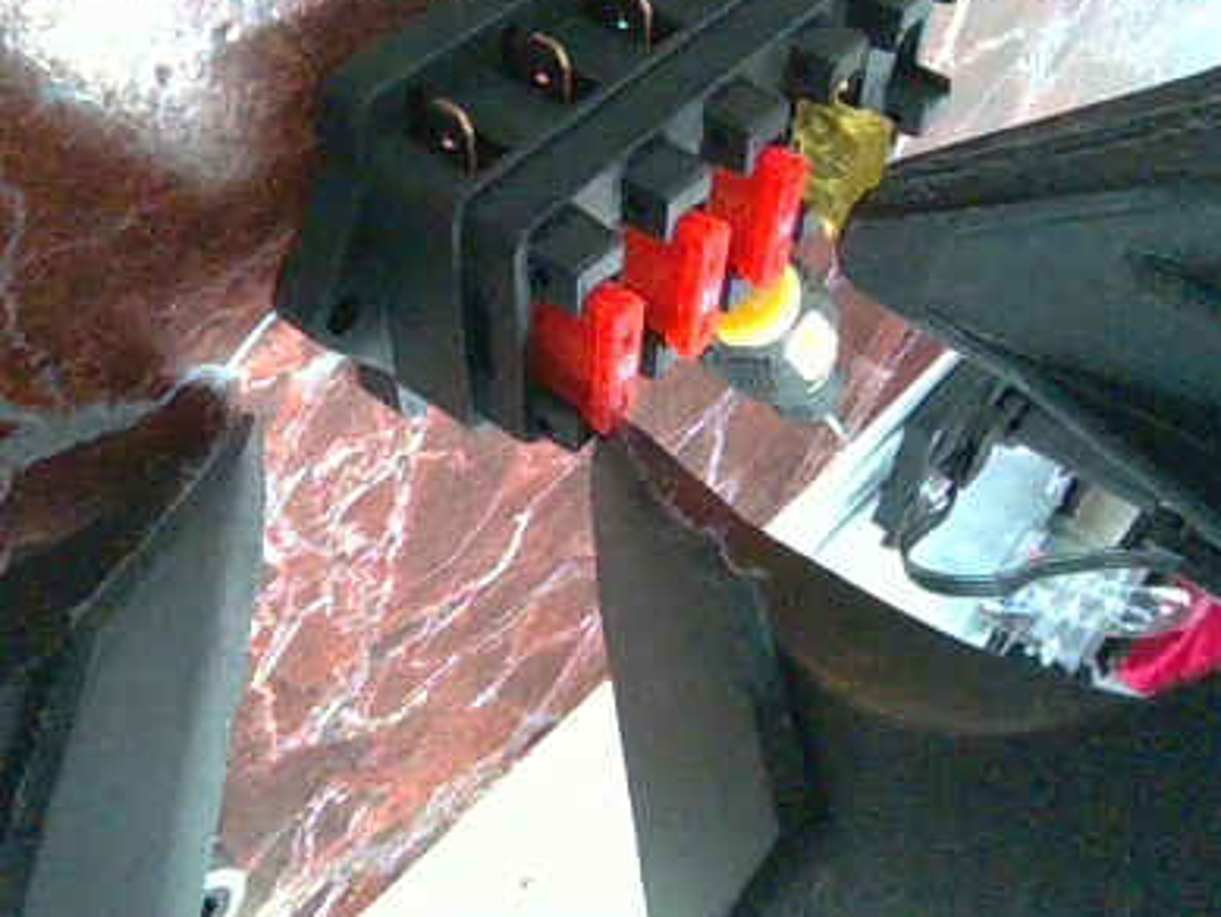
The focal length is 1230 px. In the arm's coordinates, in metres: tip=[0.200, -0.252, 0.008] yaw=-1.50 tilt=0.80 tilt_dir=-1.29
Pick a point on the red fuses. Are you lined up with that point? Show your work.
Red fuses: at (679, 265)
Spot straight below the gripper: (315, 381)
Error right in the picture ~ 0.026 m
Error up in the picture ~ 0.024 m
Picture right, in the arm's axes = (cos(yaw), sin(yaw)) = (cos(-1.50), sin(-1.50)) = (0.071, -0.997)
Picture up, in the arm's axes = (-sin(yaw), cos(yaw)) = (0.997, 0.071)
Move = error right * picture right + error up * picture up = 0.026 * (0.071, -0.997) + 0.024 * (0.997, 0.071) = (0.026, -0.024) m
New position = tip + move = (0.200, -0.252) + (0.026, -0.024) = (0.226, -0.276) m
Length of the move = sqrt(0.026**2 + (-0.024)**2) = 0.035 m
Lined up (within 0.02 m)? 0.035 >= 0.02, so no
